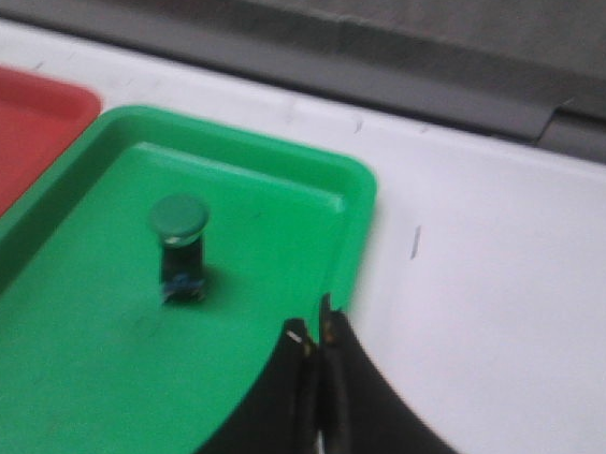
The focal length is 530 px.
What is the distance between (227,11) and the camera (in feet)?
1.745

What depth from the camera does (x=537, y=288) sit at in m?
0.432

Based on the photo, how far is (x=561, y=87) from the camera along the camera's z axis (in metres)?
0.494

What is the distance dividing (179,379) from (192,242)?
0.089m

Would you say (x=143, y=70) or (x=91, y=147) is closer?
(x=91, y=147)

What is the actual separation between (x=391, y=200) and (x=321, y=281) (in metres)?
0.119

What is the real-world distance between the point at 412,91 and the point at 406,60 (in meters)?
0.045

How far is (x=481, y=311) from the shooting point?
410mm

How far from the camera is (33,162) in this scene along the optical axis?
1.412 feet

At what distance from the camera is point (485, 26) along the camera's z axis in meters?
0.522

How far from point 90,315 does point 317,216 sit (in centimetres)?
19.7

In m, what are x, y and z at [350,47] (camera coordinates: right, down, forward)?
(0.047, -0.178, 0.522)

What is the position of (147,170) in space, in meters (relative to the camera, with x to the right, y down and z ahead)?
(-0.140, -0.052, 0.479)

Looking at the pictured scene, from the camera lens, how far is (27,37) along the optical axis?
1.984ft

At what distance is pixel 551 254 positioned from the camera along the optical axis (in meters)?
0.458

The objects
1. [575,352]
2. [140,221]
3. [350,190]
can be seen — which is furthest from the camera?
[350,190]

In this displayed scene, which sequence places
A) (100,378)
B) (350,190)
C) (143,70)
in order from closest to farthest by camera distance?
(100,378) < (350,190) < (143,70)

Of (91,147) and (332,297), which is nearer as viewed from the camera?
(332,297)

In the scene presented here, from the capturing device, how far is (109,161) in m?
0.476

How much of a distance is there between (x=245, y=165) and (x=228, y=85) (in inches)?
5.62

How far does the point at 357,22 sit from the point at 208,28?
0.162 meters

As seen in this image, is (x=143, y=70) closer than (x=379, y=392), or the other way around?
(x=379, y=392)

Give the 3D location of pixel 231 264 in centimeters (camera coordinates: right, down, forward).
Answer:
(-5.6, 2.9, 41.6)
